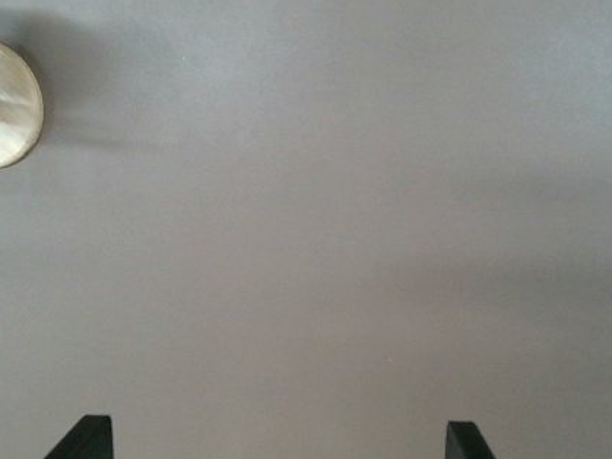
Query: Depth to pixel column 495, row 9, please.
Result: Approximately 0.529 metres.
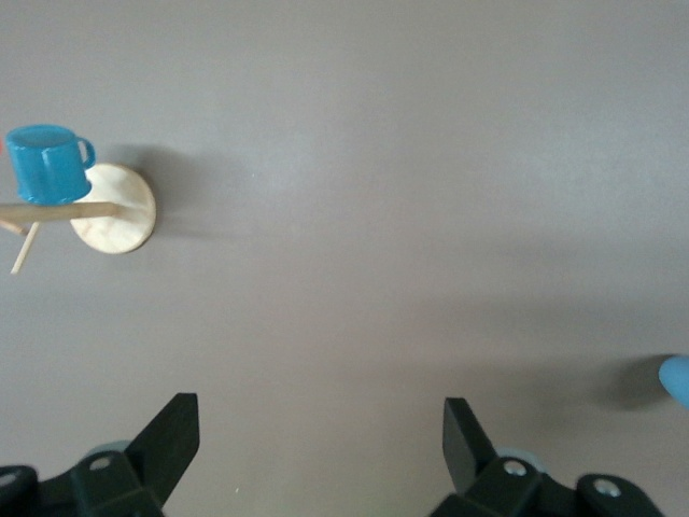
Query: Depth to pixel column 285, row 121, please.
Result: Approximately 0.576 metres.
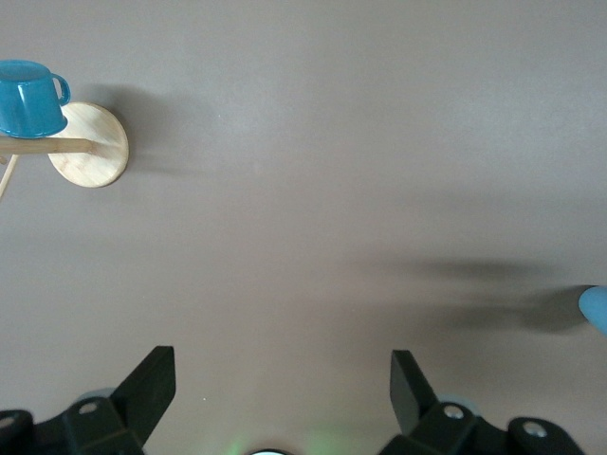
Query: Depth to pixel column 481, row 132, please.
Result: Approximately 0.541 metres.
